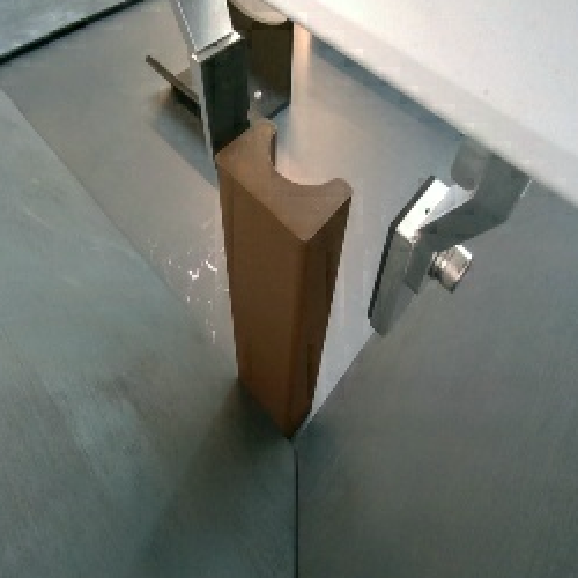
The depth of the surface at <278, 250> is 0.13m.
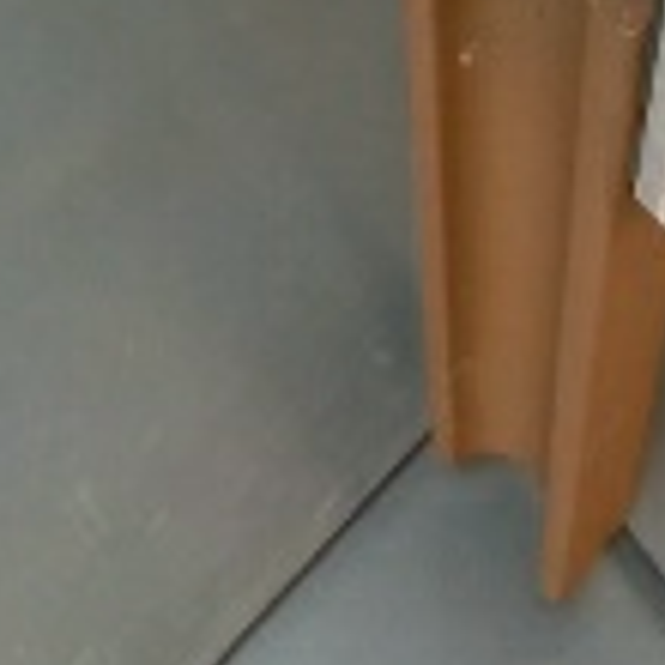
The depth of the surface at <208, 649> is 0.26m.
